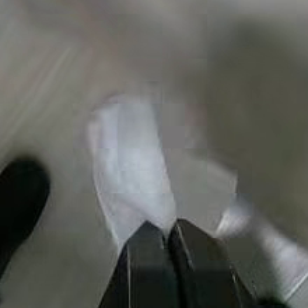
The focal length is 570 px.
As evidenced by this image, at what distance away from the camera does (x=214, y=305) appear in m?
0.078

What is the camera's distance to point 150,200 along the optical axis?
0.348 feet

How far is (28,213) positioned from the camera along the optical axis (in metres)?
0.649

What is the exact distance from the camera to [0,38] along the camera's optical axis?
0.726 m

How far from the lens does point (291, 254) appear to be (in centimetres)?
62.9

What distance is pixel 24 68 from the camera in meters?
0.713

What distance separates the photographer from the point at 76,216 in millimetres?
682

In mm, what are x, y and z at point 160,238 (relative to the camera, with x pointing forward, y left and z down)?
(98, -1, 15)

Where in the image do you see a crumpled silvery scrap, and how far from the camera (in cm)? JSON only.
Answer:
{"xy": [132, 164], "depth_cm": 11.2}

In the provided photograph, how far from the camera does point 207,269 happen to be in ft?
0.281

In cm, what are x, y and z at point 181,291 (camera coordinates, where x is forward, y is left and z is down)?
(8.3, -0.4, 2.0)
